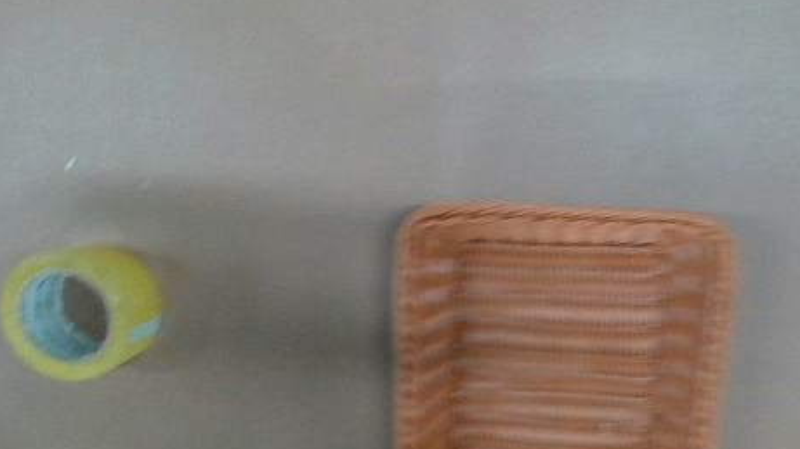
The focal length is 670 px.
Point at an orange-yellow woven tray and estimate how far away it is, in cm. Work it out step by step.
Pixel: (561, 330)
Edges: (396, 406), (715, 418)
Apparent size = √((715 − 396)² + (418 − 406)²) = 319 px
Physical size ≈ 24.6 cm
Depth = focal length × physical size ÷ apparent size = 670 × 24.6 ÷ 319 = 51.7 cm
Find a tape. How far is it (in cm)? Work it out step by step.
Pixel: (80, 307)
Edges: (71, 247), (91, 376)
Apparent size = √((91 − 71)² + (376 − 247)²) = 131 px
Physical size ≈ 10.7 cm
Depth = focal length × physical size ÷ apparent size = 670 × 10.7 ÷ 131 = 54.7 cm
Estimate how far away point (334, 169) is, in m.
0.547
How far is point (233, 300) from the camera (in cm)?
57.7
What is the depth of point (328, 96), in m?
0.535
